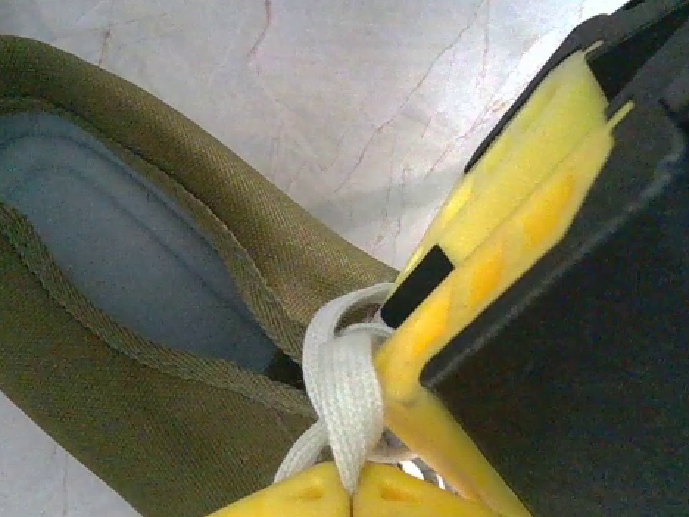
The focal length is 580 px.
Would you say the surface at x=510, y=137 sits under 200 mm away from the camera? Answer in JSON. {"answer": true}
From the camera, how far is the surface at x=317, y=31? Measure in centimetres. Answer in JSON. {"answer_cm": 20.5}
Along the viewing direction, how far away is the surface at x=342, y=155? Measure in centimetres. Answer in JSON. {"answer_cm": 20.3}
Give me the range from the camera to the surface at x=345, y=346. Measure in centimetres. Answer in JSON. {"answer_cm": 9.4}
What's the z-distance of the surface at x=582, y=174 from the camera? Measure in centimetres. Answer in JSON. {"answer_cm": 6.4}
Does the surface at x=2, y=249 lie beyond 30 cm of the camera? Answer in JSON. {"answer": false}
